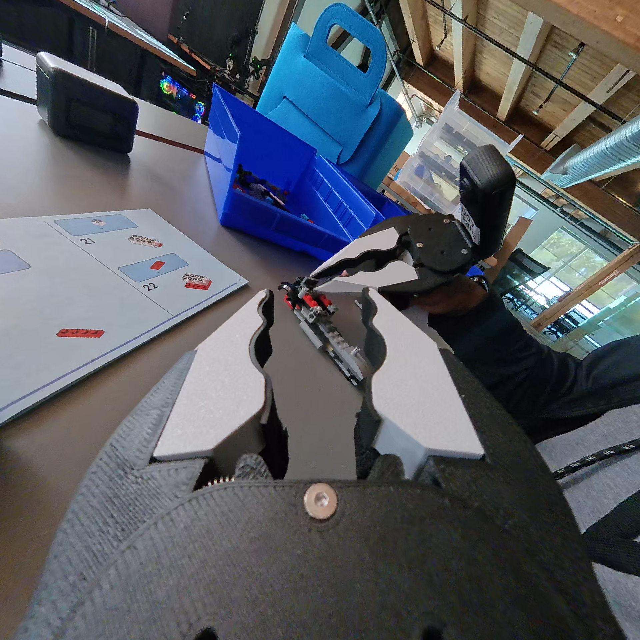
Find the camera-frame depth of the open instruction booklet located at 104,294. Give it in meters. About 0.179 m.
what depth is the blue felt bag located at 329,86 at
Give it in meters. The blue felt bag located at 329,86 sits about 0.569 m away.
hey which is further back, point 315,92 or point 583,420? Point 315,92.
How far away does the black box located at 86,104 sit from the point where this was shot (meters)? 0.274 m, roughly.
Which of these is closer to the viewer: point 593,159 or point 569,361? It looks like point 569,361 is nearer.
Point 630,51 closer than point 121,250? No
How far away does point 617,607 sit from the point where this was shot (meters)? Roughly 0.167 m from the viewpoint.
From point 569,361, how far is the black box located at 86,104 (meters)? Just about 0.632 m.
